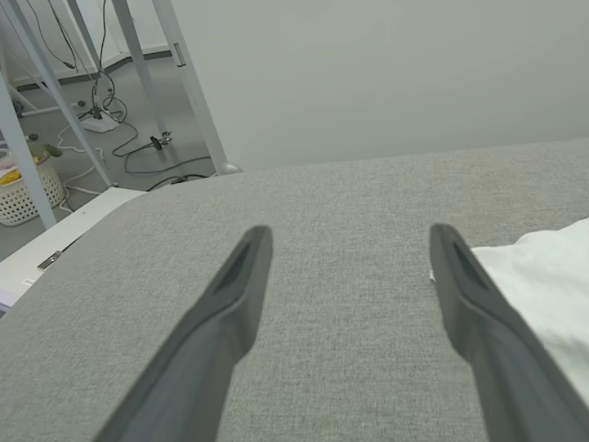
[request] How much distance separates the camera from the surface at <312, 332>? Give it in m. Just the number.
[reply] 0.230
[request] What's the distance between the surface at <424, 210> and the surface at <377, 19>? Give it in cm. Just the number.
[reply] 34.4
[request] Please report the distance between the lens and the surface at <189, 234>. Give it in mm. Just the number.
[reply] 353
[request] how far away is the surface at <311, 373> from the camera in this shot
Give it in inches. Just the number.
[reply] 8.2
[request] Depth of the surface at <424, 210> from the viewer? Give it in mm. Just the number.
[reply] 295
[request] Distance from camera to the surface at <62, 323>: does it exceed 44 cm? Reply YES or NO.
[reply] NO.
